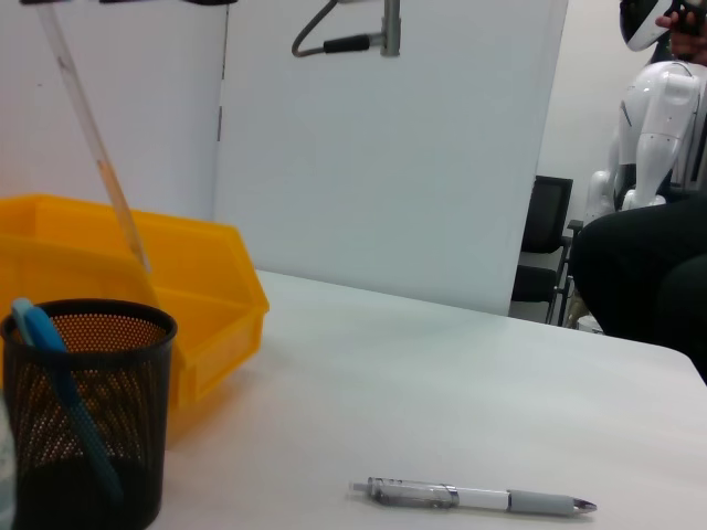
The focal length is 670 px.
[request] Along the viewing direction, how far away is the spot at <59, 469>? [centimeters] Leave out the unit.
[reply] 31.7
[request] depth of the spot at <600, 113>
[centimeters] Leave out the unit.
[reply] 269.0
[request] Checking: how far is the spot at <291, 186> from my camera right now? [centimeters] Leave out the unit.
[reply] 86.9
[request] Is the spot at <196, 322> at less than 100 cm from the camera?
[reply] yep
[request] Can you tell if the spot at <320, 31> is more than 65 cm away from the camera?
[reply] yep
